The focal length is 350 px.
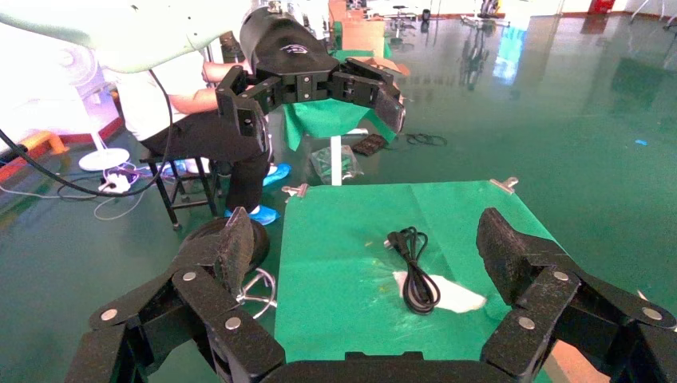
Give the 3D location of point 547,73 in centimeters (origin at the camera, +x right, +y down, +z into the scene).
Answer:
(246.5, -146.2, 412.2)

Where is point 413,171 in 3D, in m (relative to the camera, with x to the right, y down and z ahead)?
(0.510, -0.169, 2.433)

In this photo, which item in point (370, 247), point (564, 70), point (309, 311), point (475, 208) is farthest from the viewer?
point (564, 70)

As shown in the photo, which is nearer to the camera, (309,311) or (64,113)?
(309,311)

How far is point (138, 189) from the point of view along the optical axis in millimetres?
2255

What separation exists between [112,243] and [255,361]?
7.310ft

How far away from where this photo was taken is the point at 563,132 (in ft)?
9.367

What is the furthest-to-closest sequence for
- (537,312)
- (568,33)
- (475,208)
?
1. (568,33)
2. (475,208)
3. (537,312)

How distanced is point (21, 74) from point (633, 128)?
467.4 centimetres

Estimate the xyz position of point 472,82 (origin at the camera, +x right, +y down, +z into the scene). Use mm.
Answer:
(1481, -1272, 3907)

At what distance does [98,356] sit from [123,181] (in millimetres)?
2657

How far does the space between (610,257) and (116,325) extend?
84.55 inches

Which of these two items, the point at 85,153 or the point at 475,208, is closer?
the point at 475,208

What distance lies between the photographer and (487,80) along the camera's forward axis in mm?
3963

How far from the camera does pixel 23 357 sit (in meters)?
1.357

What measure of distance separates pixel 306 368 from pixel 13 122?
353.9cm

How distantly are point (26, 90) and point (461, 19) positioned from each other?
19.548ft

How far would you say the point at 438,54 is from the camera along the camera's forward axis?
4.802 m

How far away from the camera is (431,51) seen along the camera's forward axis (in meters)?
4.886

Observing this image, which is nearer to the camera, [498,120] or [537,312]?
[537,312]

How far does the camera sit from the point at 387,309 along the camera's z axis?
2.023 ft

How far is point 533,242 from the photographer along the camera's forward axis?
0.118m

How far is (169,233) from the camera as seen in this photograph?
6.447 ft
